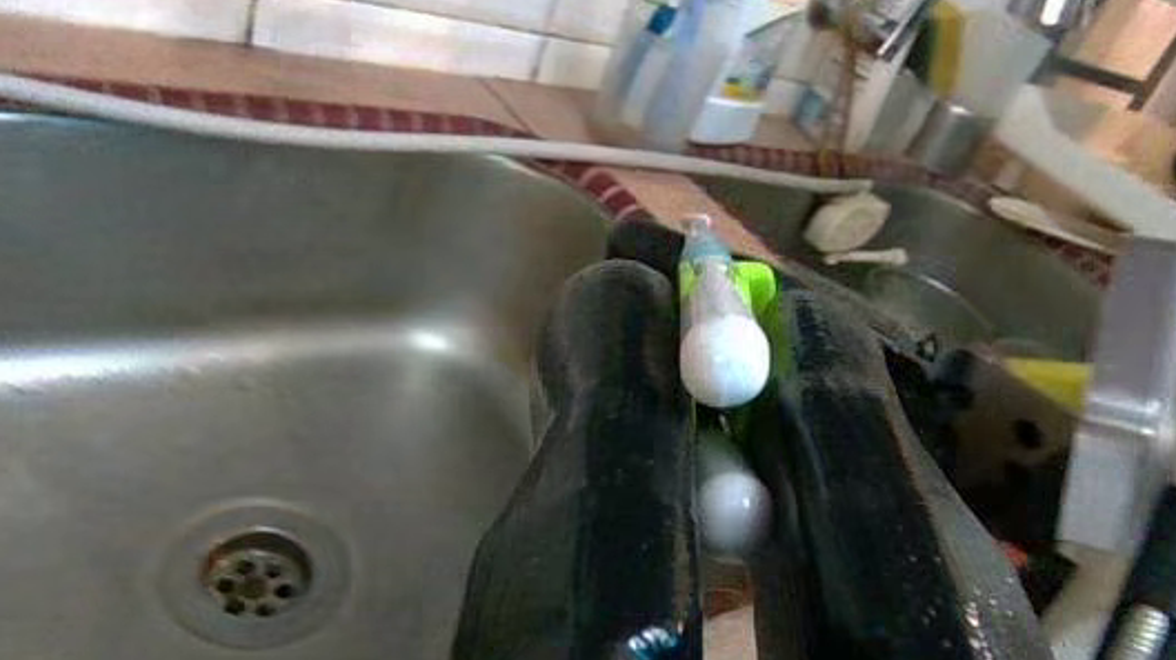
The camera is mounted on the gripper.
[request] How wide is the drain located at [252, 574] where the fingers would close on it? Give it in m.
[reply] Just about 0.080 metres.
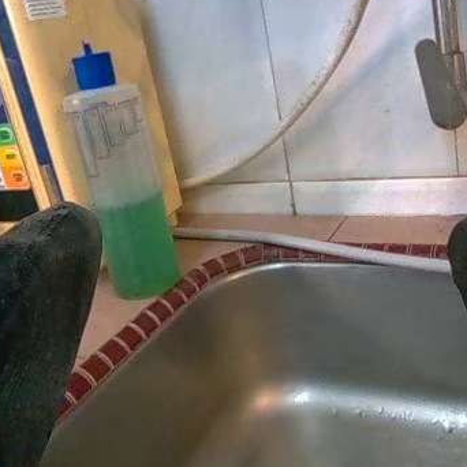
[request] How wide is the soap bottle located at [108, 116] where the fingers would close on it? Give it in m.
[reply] Just about 0.051 metres.
